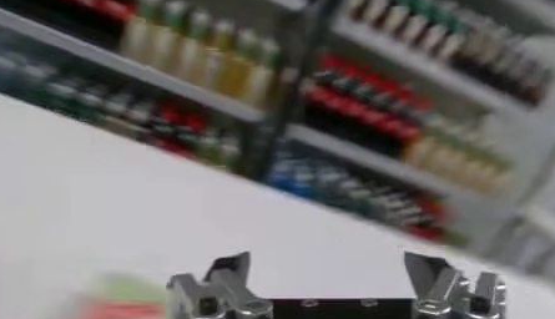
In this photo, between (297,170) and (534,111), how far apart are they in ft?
2.951

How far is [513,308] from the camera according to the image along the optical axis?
583mm

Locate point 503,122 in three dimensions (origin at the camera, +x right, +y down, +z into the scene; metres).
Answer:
(0.935, -0.152, 1.636)

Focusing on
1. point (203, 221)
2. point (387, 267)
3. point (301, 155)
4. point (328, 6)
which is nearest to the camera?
point (203, 221)

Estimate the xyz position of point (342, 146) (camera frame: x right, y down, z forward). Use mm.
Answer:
(215, -43, 1340)

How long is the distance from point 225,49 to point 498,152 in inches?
40.97

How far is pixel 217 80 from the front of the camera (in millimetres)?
1260

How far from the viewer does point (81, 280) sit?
31.7 cm

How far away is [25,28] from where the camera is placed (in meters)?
1.124

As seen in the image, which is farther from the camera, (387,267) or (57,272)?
(387,267)

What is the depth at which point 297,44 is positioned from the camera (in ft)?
3.830

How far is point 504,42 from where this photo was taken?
1343 millimetres

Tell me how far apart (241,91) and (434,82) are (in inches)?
33.36

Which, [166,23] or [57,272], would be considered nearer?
[57,272]

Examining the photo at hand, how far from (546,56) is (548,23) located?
0.512ft

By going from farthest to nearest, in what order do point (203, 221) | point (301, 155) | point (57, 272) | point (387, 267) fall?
1. point (301, 155)
2. point (387, 267)
3. point (203, 221)
4. point (57, 272)

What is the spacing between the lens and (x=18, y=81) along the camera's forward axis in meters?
1.180

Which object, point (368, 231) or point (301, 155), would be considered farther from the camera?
point (301, 155)

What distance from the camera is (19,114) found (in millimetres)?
507

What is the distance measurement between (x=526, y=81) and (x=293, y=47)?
874 mm

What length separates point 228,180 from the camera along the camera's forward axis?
574mm

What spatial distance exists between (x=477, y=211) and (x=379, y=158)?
0.553m

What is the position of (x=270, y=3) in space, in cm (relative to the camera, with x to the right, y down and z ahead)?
(-2.3, -54.2, 143.4)
